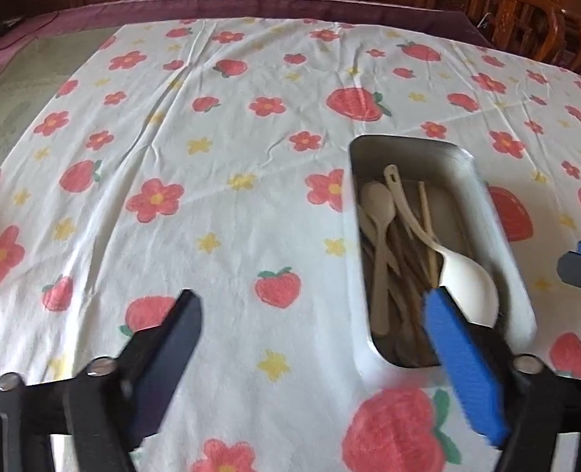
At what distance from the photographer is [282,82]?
1.502 ft

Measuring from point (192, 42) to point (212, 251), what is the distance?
42.9 cm

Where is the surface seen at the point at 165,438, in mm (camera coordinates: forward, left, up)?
(204, 84, -137)

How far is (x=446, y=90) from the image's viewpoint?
0.47m

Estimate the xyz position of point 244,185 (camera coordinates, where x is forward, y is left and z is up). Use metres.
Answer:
(0.340, 0.044, 0.048)

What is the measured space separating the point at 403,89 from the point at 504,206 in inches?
9.07

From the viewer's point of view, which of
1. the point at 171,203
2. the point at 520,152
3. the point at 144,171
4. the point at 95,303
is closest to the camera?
the point at 95,303

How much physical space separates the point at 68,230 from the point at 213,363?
0.628 ft

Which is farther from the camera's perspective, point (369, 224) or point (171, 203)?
point (171, 203)

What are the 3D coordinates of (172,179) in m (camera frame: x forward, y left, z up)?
(0.343, 0.118, 0.055)

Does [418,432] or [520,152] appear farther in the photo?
[520,152]

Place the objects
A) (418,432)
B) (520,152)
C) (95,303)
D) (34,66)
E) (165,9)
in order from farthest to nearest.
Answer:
(165,9), (34,66), (520,152), (95,303), (418,432)

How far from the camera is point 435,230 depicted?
0.32 m

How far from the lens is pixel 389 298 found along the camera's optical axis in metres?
0.27

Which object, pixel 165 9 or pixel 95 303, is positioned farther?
pixel 165 9

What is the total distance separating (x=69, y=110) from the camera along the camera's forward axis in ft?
1.36

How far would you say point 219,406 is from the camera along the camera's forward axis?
0.22 m

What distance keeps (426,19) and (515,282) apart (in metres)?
1.09

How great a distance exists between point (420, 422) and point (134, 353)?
0.688 feet

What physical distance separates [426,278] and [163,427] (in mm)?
232

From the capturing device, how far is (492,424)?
0.209ft

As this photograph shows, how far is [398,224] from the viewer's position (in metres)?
0.32

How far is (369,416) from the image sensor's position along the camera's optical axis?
21.9 cm
